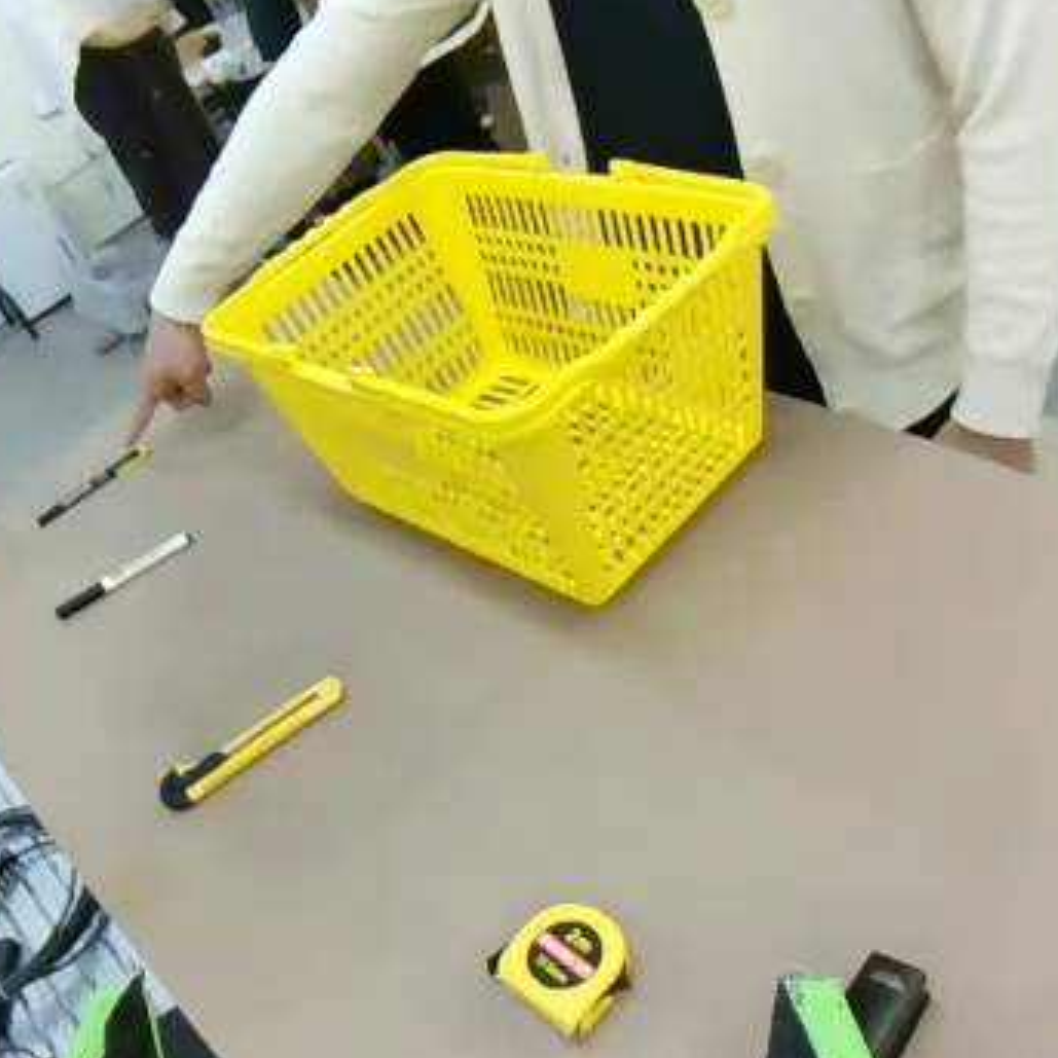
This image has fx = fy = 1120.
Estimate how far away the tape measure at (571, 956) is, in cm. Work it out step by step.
Physical size ≈ 5.8 cm
Opposite edges: (530, 1007), (605, 917)
Size in pixels = √((605 − 530)² + (1007 − 917)²) = 117 px
Distance = focal length × physical size / size in pixels = 1120 × 5.8 / 117 = 55.5 cm
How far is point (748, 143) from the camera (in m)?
0.691
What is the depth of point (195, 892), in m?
0.678
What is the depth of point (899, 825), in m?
0.538
